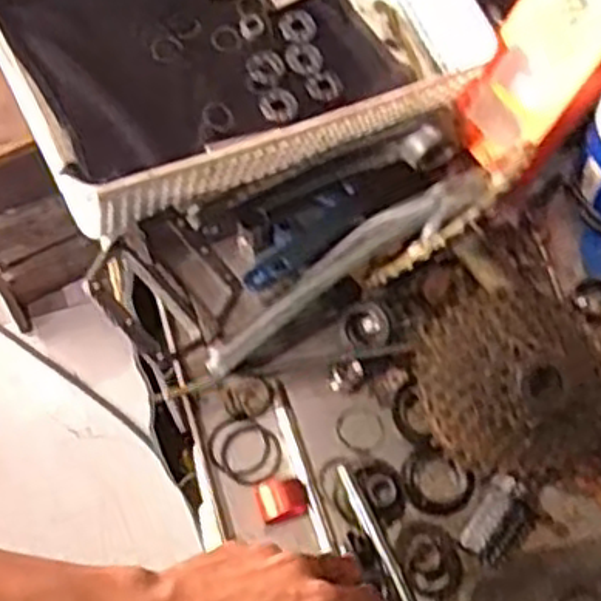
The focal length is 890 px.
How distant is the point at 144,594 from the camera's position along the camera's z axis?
429 mm

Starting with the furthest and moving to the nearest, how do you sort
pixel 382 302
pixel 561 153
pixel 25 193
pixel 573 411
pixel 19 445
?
1. pixel 19 445
2. pixel 25 193
3. pixel 561 153
4. pixel 382 302
5. pixel 573 411

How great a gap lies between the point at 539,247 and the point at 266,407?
9.04 inches

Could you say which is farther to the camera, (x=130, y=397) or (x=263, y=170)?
(x=130, y=397)

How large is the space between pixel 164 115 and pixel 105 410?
93.0 centimetres

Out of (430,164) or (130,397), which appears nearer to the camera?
(430,164)

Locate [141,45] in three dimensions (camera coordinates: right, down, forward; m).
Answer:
(-0.124, -0.198, 0.703)

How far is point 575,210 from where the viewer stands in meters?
0.687

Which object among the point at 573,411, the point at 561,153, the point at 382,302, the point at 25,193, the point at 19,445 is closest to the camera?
the point at 573,411

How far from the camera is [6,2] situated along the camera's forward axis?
683 millimetres

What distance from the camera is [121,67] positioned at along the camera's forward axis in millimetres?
698

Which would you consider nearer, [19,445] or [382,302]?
[382,302]

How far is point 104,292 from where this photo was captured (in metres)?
0.571

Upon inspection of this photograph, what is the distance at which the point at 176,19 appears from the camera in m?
0.714

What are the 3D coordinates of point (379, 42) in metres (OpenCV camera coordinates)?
(0.063, -0.207, 0.740)

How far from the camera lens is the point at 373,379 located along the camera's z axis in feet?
2.056

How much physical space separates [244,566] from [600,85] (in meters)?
0.405

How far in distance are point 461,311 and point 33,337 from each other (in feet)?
3.654

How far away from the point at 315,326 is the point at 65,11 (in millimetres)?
314

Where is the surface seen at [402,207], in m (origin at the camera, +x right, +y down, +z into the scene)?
(0.067, -0.061, 0.604)

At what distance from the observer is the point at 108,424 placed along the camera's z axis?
1523 millimetres

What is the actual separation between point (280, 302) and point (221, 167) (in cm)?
10.1

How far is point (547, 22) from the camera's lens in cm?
63.6
